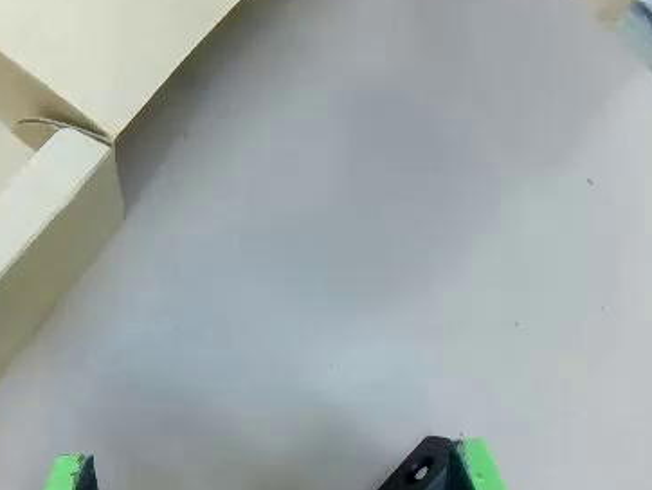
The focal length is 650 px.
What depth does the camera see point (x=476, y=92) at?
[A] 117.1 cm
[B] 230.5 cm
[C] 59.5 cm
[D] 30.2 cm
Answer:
[D]
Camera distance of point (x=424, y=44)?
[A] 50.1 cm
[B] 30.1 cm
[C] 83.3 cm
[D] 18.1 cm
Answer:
[B]
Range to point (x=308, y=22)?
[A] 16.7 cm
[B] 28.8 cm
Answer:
[B]
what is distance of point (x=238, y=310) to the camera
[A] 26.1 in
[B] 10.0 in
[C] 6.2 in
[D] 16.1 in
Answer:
[B]
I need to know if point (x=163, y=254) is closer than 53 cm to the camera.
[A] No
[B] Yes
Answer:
[B]
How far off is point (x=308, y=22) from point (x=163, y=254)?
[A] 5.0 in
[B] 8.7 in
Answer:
[A]
